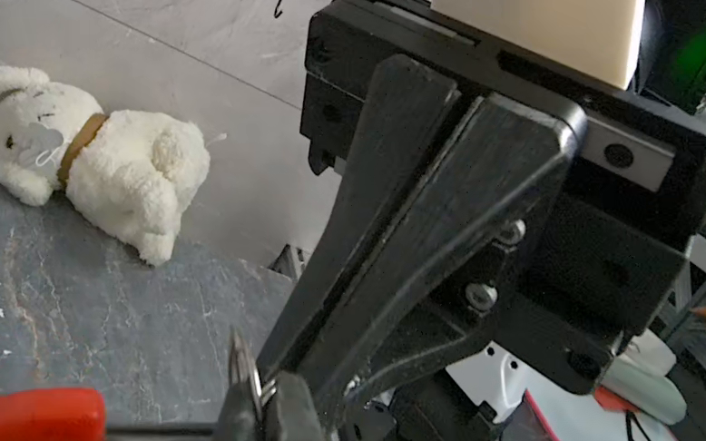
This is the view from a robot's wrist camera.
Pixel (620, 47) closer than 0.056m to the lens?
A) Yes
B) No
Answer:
B
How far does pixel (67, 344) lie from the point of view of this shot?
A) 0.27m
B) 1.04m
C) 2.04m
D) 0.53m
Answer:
D
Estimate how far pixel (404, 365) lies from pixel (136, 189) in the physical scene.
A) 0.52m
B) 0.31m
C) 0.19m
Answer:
A
